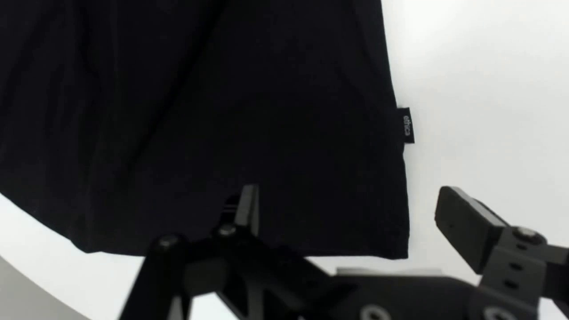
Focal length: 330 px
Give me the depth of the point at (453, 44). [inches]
8.0 inches.

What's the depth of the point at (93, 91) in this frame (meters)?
0.274 meters.

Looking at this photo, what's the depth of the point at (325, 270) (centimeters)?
28.1 centimeters.

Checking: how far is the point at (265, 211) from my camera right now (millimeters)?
269 millimeters.

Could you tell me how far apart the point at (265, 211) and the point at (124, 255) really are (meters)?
0.170 meters.

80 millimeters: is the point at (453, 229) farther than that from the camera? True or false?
True.

